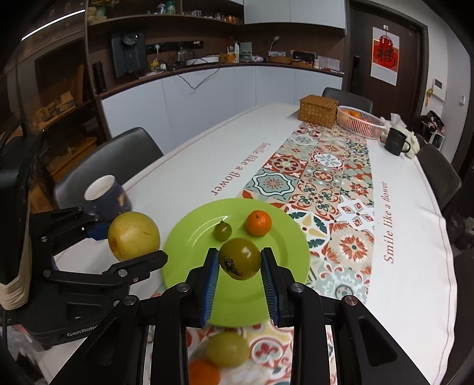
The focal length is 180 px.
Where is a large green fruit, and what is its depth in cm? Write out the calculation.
Position in the image: (239, 257)
Edge pixels: (224, 242), (255, 273)
Size in pixels = √((255 - 224)² + (273 - 242)²) = 44 px
Real size ≈ 2.9 cm
Depth = focal length × real size / size in pixels = 180 × 2.9 / 44 = 11.9 cm
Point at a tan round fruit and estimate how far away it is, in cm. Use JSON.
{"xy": [134, 234], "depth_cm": 12.8}
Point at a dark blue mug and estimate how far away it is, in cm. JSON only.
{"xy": [107, 199], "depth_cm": 27.6}
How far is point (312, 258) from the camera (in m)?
0.26
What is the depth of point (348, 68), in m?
1.26
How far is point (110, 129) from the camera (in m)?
0.70
